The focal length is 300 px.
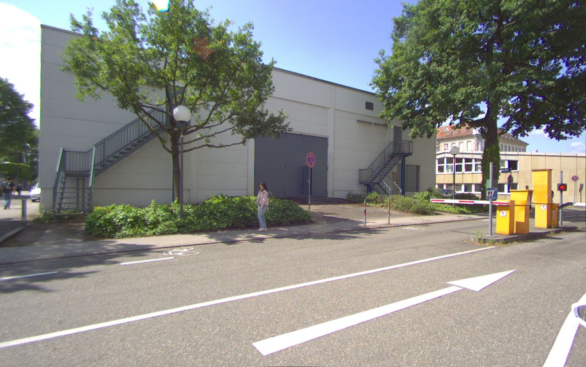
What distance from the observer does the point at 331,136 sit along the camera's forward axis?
21785mm

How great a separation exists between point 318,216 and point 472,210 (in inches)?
436

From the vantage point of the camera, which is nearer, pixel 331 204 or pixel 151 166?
pixel 151 166

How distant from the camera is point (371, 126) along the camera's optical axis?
2419 centimetres

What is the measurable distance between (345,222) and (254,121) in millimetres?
5285

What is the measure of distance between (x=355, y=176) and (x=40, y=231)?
18892 millimetres

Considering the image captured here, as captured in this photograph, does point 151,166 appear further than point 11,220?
Yes

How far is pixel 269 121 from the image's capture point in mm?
13629

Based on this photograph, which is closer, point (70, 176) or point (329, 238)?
point (329, 238)

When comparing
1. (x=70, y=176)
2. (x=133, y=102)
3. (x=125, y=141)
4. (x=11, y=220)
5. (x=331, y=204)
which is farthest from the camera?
(x=331, y=204)

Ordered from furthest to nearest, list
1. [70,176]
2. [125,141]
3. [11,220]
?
1. [125,141]
2. [70,176]
3. [11,220]

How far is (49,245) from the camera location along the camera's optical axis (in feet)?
23.4

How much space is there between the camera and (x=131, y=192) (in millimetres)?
14843

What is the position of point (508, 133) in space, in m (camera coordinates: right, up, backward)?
(16.99, 4.03, -23.98)

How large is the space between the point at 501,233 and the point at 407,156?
1842 cm

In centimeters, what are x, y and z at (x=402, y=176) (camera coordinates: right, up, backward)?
(891, 71, -2489)

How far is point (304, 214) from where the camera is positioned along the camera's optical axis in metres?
12.4

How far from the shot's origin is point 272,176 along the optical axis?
19388 mm

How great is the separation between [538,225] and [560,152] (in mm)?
27399

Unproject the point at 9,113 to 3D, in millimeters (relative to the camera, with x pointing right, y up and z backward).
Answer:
(-31971, 7799, -33601)

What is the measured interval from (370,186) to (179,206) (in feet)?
53.2

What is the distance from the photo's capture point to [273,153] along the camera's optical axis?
760 inches

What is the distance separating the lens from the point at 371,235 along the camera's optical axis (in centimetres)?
945
